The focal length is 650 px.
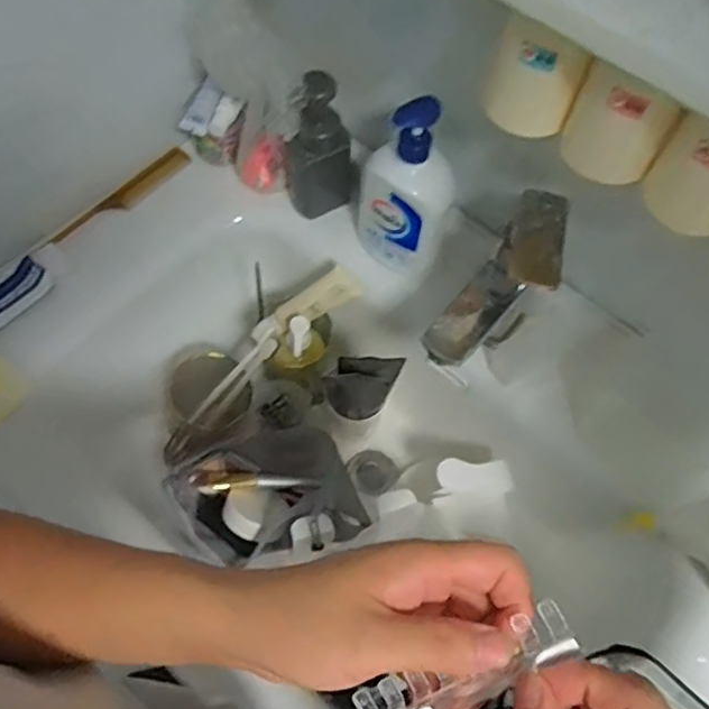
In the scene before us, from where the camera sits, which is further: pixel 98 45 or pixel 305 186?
pixel 305 186

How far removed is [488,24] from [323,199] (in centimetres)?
30.9

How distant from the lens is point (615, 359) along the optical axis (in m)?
0.598

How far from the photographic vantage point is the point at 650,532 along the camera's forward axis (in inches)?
23.10

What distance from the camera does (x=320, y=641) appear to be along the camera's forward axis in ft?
0.784

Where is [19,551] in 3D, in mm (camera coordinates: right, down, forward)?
(-154, 91, 298)

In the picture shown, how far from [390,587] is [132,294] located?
0.522m

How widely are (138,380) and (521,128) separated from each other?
47.6 cm

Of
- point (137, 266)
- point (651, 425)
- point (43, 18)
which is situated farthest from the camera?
point (137, 266)

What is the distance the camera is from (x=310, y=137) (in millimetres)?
626

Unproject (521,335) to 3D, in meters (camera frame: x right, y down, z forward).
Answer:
(0.167, -0.019, 0.652)

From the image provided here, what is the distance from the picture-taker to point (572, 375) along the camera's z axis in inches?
24.58

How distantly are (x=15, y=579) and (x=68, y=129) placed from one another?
0.492m

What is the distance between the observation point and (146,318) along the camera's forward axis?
0.697m

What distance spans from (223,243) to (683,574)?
554mm

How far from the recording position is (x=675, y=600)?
575 mm

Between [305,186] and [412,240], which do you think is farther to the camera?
[305,186]

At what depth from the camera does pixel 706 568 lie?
0.549 meters

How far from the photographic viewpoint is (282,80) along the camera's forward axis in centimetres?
58.8

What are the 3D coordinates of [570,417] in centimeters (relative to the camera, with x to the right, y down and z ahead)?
(20.6, 6.0, 61.8)

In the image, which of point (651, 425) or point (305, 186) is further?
point (305, 186)

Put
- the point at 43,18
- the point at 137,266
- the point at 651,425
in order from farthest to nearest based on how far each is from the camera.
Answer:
the point at 137,266 → the point at 651,425 → the point at 43,18

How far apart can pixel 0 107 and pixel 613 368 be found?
596 millimetres
